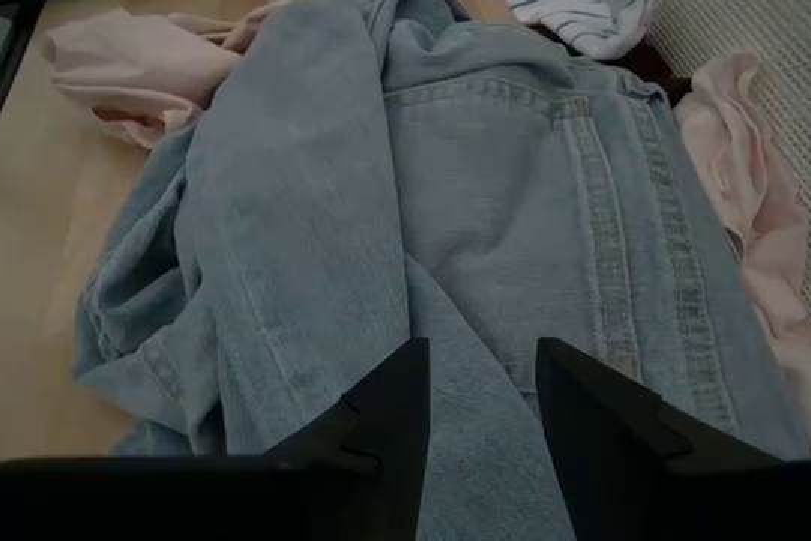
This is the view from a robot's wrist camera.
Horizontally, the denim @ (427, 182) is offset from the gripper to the left.
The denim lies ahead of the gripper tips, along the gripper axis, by 113 millimetres.
